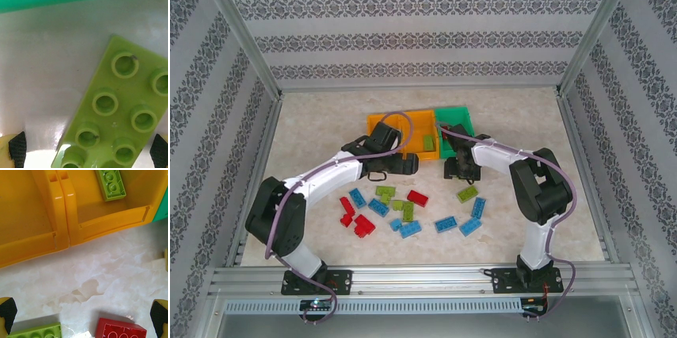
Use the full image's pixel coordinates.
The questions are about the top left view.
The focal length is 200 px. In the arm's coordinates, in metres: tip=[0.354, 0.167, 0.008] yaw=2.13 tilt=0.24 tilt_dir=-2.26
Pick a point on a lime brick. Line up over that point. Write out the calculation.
Lime brick: pixel (121, 120)
Going straight down, the gripper lands at: (89, 144)
Error right in the image ≈ 0.014 m
Error up in the image ≈ 0.015 m
Image right, in the arm's axes = (cos(yaw), sin(yaw)) = (cos(2.13), sin(2.13)) = (-0.531, 0.848)
Image up, in the arm's axes = (-sin(yaw), cos(yaw)) = (-0.848, -0.531)
Move = error right × image right + error up × image up = 0.014 × (-0.531, 0.848) + 0.015 × (-0.848, -0.531) = (-0.020, 0.004) m
Target = tip + move = (0.354, 0.167) + (-0.020, 0.004) = (0.334, 0.171) m
Length of the move = √((-0.020)² + 0.004²) = 0.02040 m
Lined up before moving (within 0.02 m)? 0.02040 ≥ 0.02, so no
